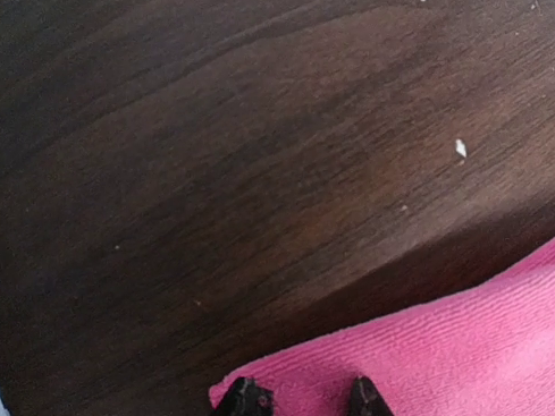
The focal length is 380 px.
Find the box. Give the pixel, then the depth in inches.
The camera can't see the box from here.
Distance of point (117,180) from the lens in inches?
About 4.2 in.
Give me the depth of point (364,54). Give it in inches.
About 4.3 in.
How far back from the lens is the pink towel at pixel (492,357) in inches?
About 3.6 in.
